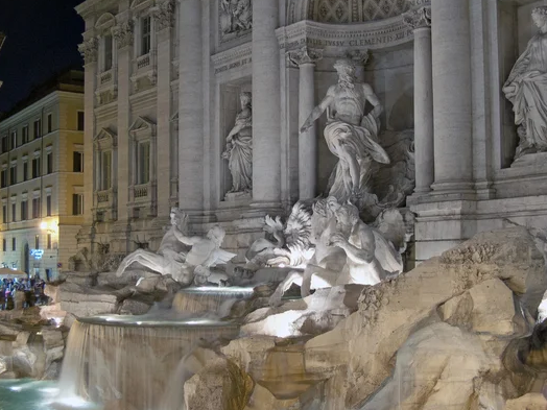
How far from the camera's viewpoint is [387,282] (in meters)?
9.44

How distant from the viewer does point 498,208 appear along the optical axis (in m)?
13.7

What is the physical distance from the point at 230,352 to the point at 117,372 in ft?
9.67

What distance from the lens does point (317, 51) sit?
18582 mm

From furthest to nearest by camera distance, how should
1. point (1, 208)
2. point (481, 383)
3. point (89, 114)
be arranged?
1. point (1, 208)
2. point (89, 114)
3. point (481, 383)

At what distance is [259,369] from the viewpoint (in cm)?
956

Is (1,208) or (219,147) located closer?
(219,147)

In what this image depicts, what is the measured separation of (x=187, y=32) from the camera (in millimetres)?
21489

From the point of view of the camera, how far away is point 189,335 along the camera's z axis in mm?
11384

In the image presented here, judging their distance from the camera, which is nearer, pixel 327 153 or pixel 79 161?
pixel 327 153

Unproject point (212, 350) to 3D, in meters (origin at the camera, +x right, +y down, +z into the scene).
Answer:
(-0.86, 2.03, 10.90)

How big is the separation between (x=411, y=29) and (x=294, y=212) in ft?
15.3

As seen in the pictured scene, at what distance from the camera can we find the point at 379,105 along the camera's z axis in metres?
17.2

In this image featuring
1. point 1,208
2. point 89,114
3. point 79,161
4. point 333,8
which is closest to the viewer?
point 333,8

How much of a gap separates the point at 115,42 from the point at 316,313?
18422mm

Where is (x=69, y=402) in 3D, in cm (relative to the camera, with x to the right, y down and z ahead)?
(-334, 323, 1270)

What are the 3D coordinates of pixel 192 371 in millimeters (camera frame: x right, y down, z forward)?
(-1150, 2374, 11046)

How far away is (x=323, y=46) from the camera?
18646 millimetres

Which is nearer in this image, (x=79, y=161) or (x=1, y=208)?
(x=79, y=161)

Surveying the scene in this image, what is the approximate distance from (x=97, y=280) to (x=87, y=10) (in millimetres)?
14123

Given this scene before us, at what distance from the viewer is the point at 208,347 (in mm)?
11042

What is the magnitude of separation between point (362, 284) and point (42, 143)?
111ft

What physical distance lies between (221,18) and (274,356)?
13686 millimetres
